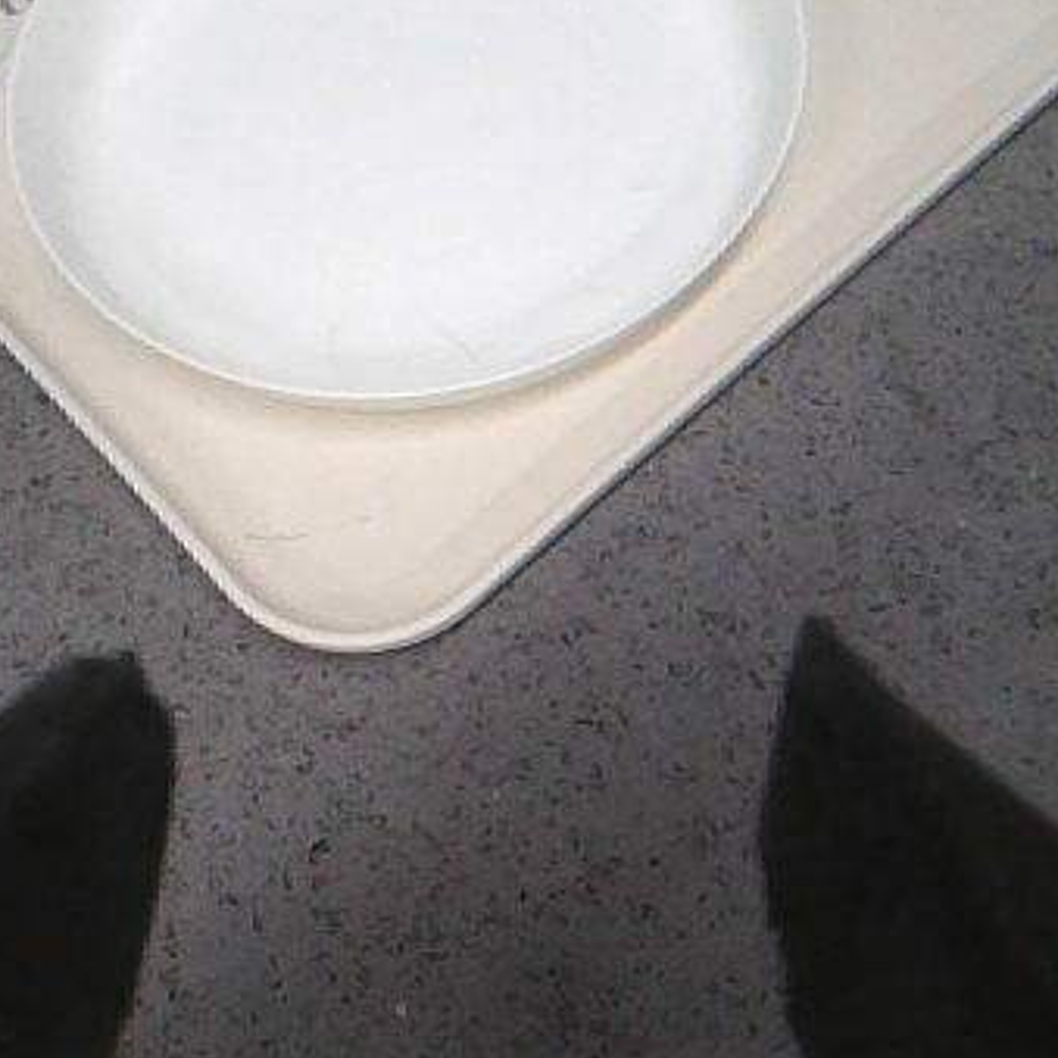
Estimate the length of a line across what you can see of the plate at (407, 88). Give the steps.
True size ≈ 18.2 cm
Opposite edges: (10, 92), (800, 92)
Size in the image = 800 − 10 = 790 px
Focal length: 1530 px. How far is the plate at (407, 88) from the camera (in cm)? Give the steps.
Distance from the camera = focal length × true size / size in the image = 1530 × 18.2 / 790 = 35.2 cm
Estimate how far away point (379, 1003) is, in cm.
27.2
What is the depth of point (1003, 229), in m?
0.337
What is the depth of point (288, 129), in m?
0.368
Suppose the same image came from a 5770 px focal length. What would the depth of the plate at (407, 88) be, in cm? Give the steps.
Distance from the camera = focal length × true size / size in the image = 5770 × 18.2 / 790 = 132.9 cm
